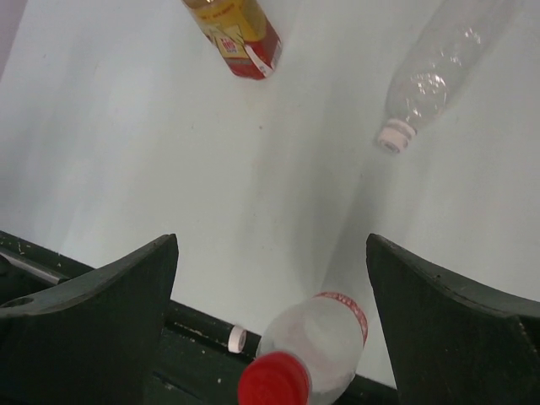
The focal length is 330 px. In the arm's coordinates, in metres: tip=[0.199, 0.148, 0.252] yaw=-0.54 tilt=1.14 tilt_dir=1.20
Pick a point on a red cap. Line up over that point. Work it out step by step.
Red cap: pixel (274, 380)
Spot straight below the gripper: (348, 263)
Gap right in the picture ≈ -0.003 m
Gap up in the picture ≈ -0.061 m
Picture right, in the arm's axes = (cos(yaw), sin(yaw)) = (cos(-0.54), sin(-0.54)) = (0.858, -0.514)
Picture up, in the arm's axes = (-sin(yaw), cos(yaw)) = (0.514, 0.858)
Move = gap right × picture right + gap up × picture up = -0.003 × (0.858, -0.514) + (-0.061) × (0.514, 0.858) = (-0.034, -0.051) m
New position = tip + move = (0.199, 0.148) + (-0.034, -0.051) = (0.165, 0.097) m
Distance to move = √((-0.034)² + (-0.051)²) = 0.061 m
Lined up before the move (within 0.02 m)? 0.061 ≥ 0.02, so no
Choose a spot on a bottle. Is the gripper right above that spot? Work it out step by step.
Bottle: pixel (464, 27)
Spot straight below the gripper: (348, 263)
Gap right in the picture ≈ 0.142 m
Gap up in the picture ≈ 0.255 m
Picture right, in the arm's axes = (cos(yaw), sin(yaw)) = (cos(-0.54), sin(-0.54)) = (0.858, -0.514)
Picture up, in the arm's axes = (-sin(yaw), cos(yaw)) = (0.514, 0.858)
Move = gap right × picture right + gap up × picture up = 0.142 × (0.858, -0.514) + 0.255 × (0.514, 0.858) = (0.253, 0.146) m
New position = tip + move = (0.199, 0.148) + (0.253, 0.146) = (0.452, 0.294) m
Distance to move = √(0.253² + 0.146²) = 0.292 m
Lined up (within 0.02 m)? 0.292 ≥ 0.02, so no
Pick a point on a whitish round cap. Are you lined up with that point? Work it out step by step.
Whitish round cap: pixel (396, 134)
Spot straight below the gripper: (348, 263)
Gap right in the picture ≈ 0.061 m
Gap up in the picture ≈ 0.123 m
Picture right, in the arm's axes = (cos(yaw), sin(yaw)) = (cos(-0.54), sin(-0.54)) = (0.858, -0.514)
Picture up, in the arm's axes = (-sin(yaw), cos(yaw)) = (0.514, 0.858)
Move = gap right × picture right + gap up × picture up = 0.061 × (0.858, -0.514) + 0.123 × (0.514, 0.858) = (0.116, 0.074) m
New position = tip + move = (0.199, 0.148) + (0.116, 0.074) = (0.315, 0.222) m
Distance to move = √(0.116² + 0.074²) = 0.138 m
Lined up (within 0.02 m)? 0.138 ≥ 0.02, so no
